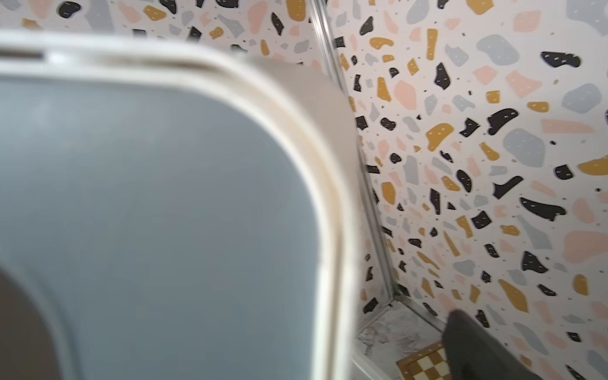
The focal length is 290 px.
1. Estimate, in the real 3D scene, the distance from the spot at pixel x=437, y=313 to the spot at pixel x=412, y=10. Use a full sentence.
The spot at pixel x=437, y=313 and the spot at pixel x=412, y=10 sit about 69.8 cm from each other.
2. What depth would a depth sensor at the camera report for the spot at pixel x=548, y=29? Use a full sentence.
The distance from the camera to the spot at pixel x=548, y=29 is 33.9 cm.
3. Which one is less deep in the scene, the spot at pixel x=412, y=10 or the spot at pixel x=519, y=359? Use a full sentence.
From the camera's viewpoint, the closer of the spot at pixel x=412, y=10 and the spot at pixel x=519, y=359 is the spot at pixel x=412, y=10.
4. What's the depth of the spot at pixel x=600, y=373 in this frame? Use a full sentence.
The estimated depth of the spot at pixel x=600, y=373 from the camera is 47.6 cm.
5. What distance separates the spot at pixel x=548, y=29 from the spot at pixel x=489, y=353? Use a full sentence.
The vector from the spot at pixel x=548, y=29 to the spot at pixel x=489, y=353 has a length of 43.2 cm.
6. What's the spatial distance between the spot at pixel x=519, y=359 and the spot at pixel x=273, y=6? Use a full sentence.
The estimated distance from the spot at pixel x=273, y=6 to the spot at pixel x=519, y=359 is 88.3 cm.
